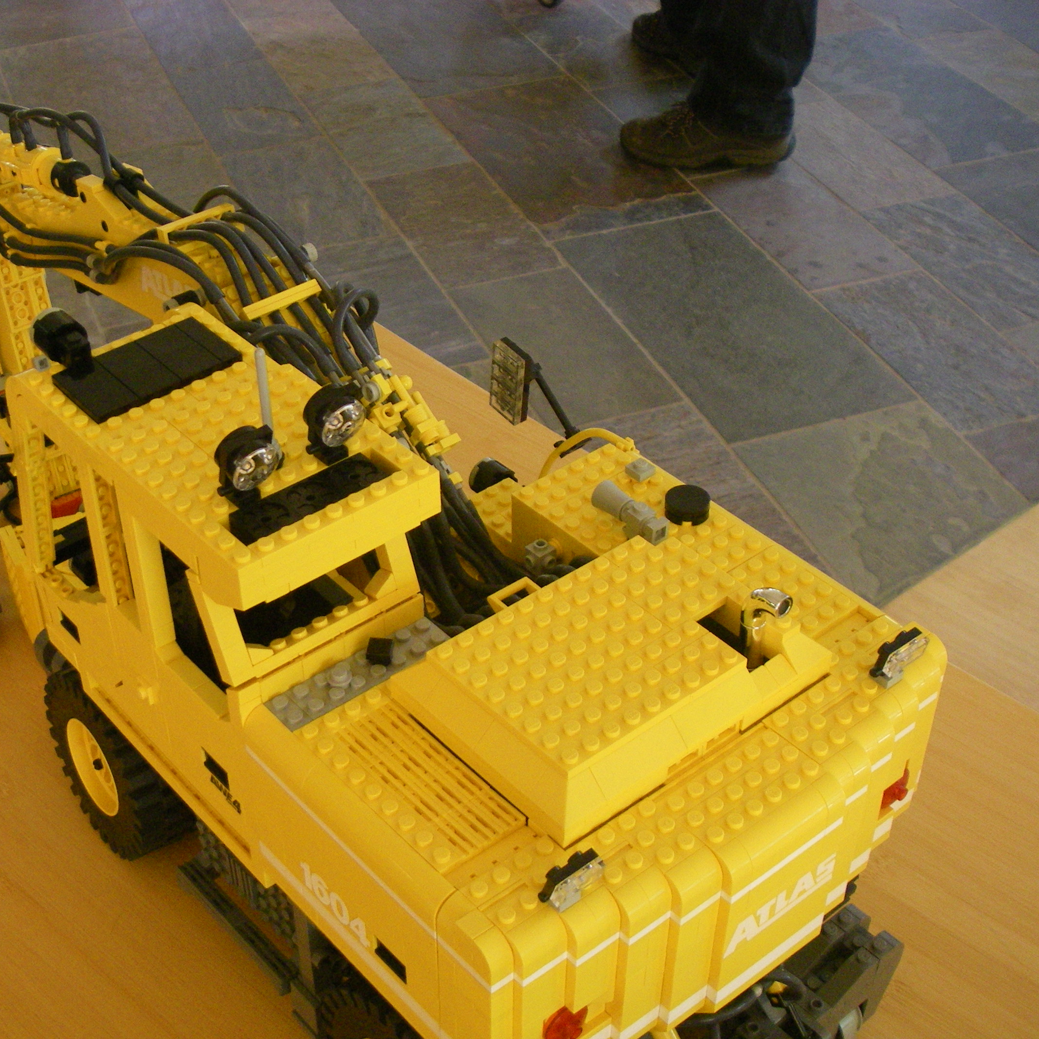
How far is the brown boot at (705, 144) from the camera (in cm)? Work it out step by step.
Endpoints: (620, 134), (794, 135)
Physical size ≈ 30.9 cm
Apparent size = √((794 - 620)² + (135 - 134)²) = 174 px
Focal length ≈ 1630 px
Depth = focal length · physical size / apparent size = 1630 · 30.9 / 174 = 289.5 cm
